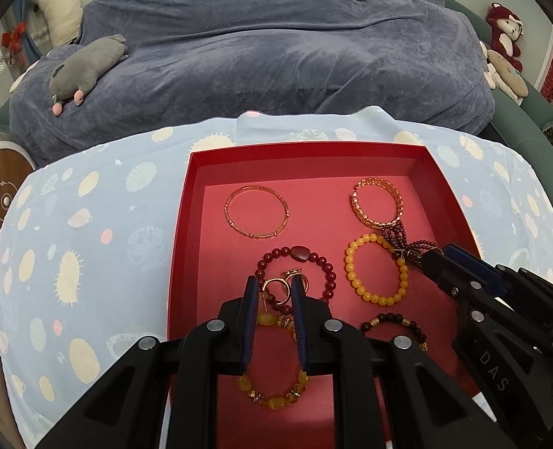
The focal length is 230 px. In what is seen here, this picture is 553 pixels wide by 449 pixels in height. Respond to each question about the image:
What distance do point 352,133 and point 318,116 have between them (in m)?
0.054

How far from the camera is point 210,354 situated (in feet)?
0.207

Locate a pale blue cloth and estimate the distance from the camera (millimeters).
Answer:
[88, 212], 217 millimeters

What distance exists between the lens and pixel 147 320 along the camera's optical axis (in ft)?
0.526

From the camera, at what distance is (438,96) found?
0.601 meters

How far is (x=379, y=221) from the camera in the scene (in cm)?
20.7

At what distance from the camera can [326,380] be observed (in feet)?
0.456

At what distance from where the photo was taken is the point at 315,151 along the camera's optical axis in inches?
7.98

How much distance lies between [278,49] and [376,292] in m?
0.729

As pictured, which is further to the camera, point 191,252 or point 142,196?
point 142,196

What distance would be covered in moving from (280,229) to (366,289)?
92 millimetres

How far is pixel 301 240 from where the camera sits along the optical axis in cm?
19.8

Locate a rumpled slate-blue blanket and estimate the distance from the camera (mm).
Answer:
[273, 56], 555 mm

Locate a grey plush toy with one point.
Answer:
(88, 71)

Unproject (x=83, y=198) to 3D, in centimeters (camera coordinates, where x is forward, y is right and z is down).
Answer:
(22.8, -26.4, -3.6)

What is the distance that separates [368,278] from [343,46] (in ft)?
2.685

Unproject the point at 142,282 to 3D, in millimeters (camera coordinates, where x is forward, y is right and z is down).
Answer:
(177, -121, 53)

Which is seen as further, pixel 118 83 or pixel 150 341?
pixel 118 83

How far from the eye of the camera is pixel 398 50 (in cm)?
59.3

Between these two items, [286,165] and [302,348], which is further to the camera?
[286,165]
